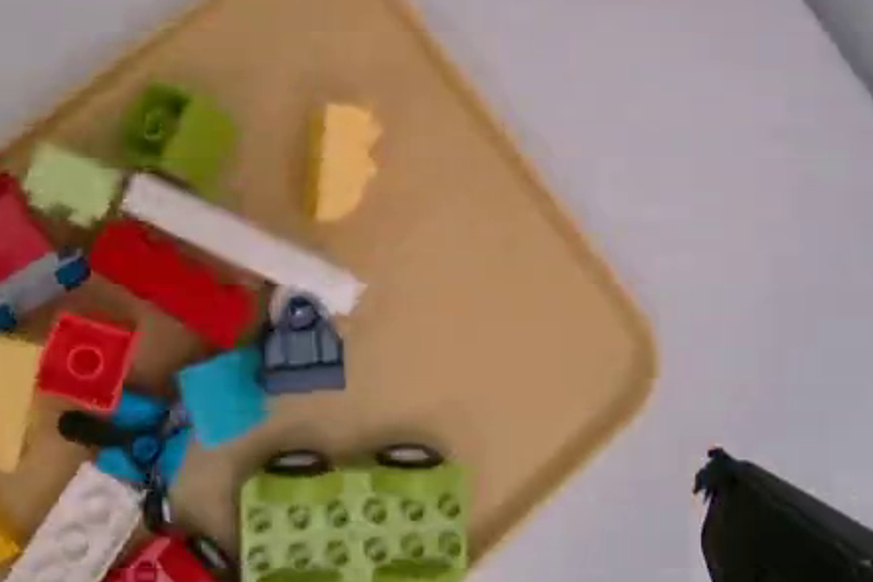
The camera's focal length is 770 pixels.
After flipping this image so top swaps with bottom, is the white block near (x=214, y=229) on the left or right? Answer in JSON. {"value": "left"}
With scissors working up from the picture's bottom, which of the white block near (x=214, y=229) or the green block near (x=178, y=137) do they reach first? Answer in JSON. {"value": "the white block"}
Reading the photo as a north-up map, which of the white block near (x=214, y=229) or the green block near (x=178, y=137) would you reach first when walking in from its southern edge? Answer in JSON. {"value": "the white block"}
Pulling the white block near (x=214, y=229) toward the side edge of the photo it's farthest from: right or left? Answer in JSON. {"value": "right"}
